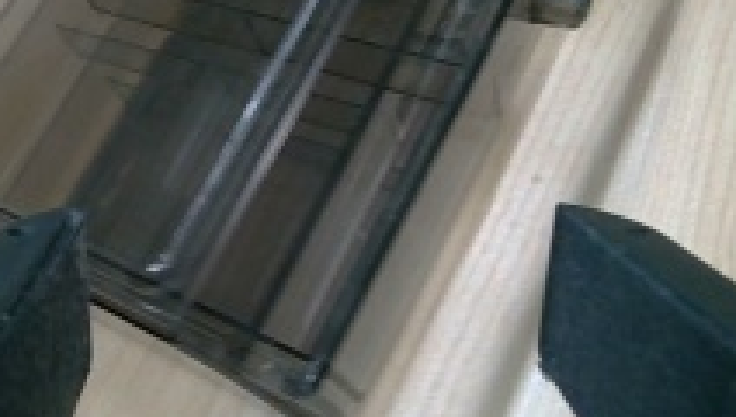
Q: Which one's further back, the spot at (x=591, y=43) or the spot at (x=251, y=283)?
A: The spot at (x=591, y=43)
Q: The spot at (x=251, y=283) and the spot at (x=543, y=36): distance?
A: Approx. 16.0 cm
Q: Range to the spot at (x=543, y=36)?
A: Approx. 27.5 cm
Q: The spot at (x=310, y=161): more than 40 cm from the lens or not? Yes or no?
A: No
